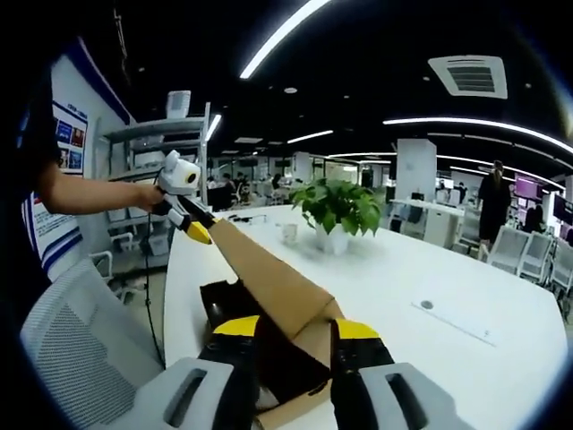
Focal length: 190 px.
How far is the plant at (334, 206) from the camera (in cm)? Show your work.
Actual size ≈ 17.0 cm
Opposite edges: (334, 228), (336, 180)
Apparent size = √((336 − 334)² + (228 − 180)²) = 48 px
Distance = focal length × actual size / apparent size = 190 × 17.0 / 48 = 67.3 cm
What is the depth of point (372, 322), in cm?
36.5
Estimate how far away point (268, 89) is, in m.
2.638
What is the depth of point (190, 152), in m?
3.210
